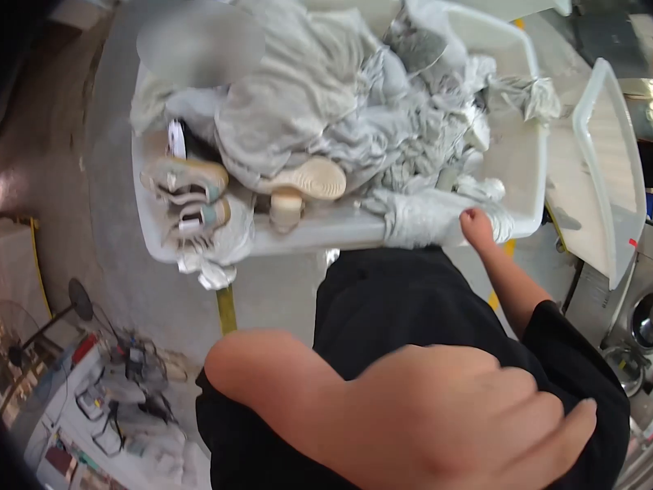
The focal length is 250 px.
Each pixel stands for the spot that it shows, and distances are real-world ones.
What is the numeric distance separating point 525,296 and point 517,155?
24.53 inches

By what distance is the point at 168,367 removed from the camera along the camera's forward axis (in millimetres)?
1775

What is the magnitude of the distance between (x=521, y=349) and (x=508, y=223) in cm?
60.3

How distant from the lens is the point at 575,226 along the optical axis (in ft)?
3.450

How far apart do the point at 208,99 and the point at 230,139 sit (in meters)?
0.117

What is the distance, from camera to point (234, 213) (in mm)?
561

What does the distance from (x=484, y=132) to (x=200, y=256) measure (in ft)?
3.566

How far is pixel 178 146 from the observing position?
46.9 centimetres

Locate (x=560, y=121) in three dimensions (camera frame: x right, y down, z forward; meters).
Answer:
(1.028, -0.586, 0.650)

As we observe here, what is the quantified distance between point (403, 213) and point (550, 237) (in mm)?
1689

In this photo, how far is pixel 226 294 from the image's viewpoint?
1513 mm

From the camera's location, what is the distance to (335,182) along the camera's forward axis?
2.018ft

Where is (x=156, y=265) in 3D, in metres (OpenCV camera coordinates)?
(-1.116, 0.117, 1.361)

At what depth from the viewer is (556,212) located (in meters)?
1.132

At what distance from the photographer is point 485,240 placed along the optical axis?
0.477 meters

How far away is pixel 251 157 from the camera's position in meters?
0.495

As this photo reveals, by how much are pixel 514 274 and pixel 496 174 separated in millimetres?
608

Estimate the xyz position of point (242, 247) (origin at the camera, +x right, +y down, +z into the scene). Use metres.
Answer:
(-0.206, 0.005, 0.597)
